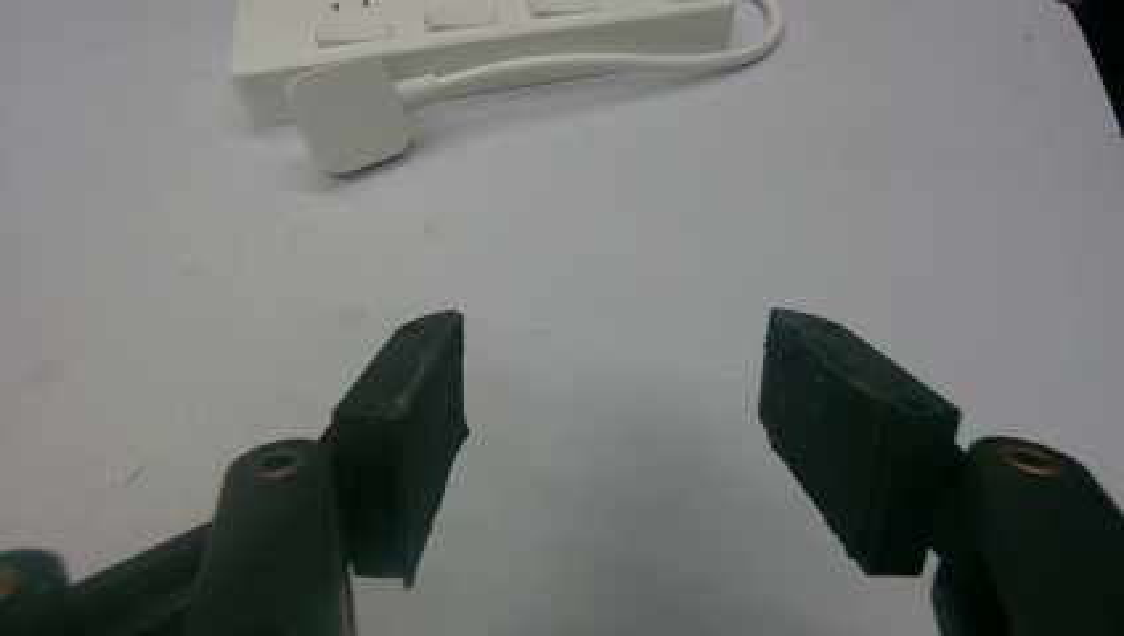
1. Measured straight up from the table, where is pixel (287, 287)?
0.000 meters
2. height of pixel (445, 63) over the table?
0.016 meters
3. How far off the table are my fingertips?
0.053 meters
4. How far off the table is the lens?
0.148 meters
